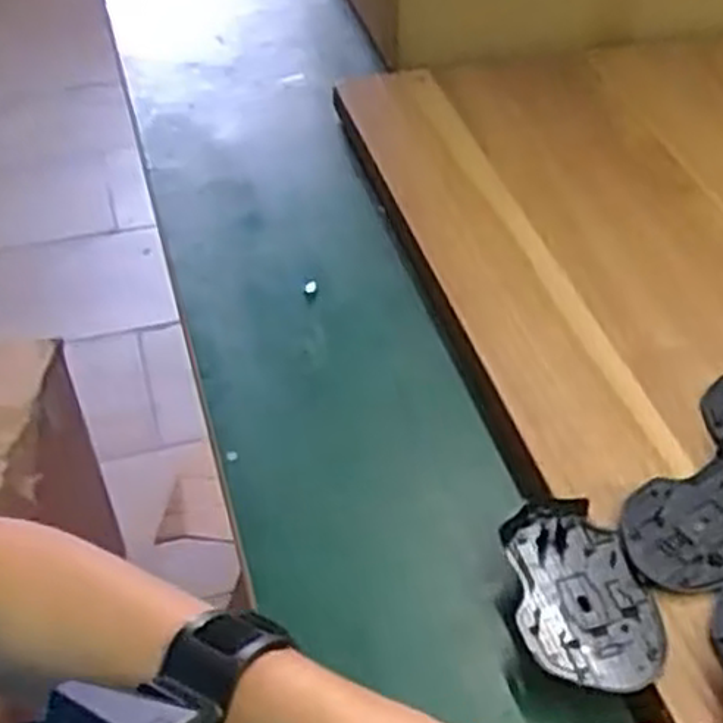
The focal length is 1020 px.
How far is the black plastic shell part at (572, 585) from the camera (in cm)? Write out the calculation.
Endpoints: (524, 504), (632, 694)
Physical size ≈ 11.9 cm
Apparent size = √((632 − 524)² + (694 − 504)²) = 219 px
Distance from the camera = focal length × physical size ÷ apparent size = 1020 × 11.9 ÷ 219 = 55.4 cm
